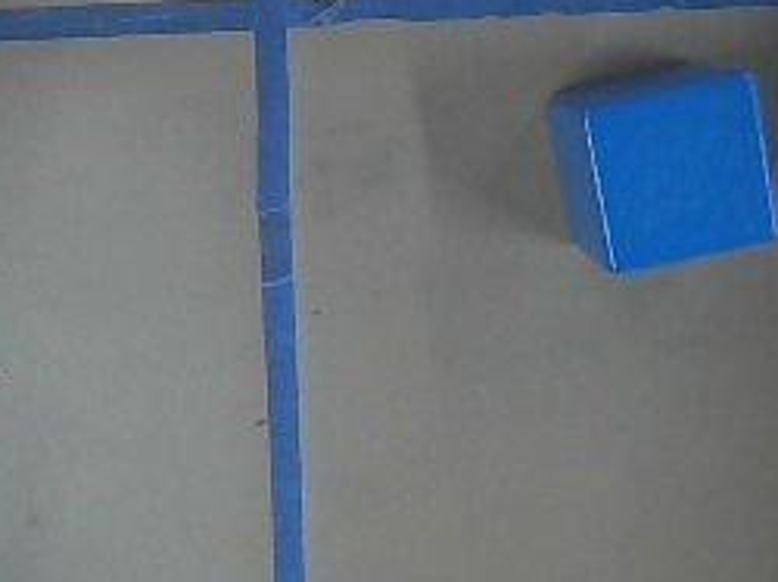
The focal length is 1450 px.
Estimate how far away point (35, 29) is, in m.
0.446
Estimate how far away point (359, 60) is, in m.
0.449
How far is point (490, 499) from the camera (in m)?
0.478
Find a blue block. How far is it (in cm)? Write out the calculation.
Location: (667, 178)
Endpoints: (561, 187), (763, 148)
Apparent size = sqrt((763 - 561)^2 + (187 - 148)^2) = 206 px
Physical size: about 5.9 cm
Depth = focal length * physical size / apparent size = 1450 * 5.9 / 206 = 41.5 cm
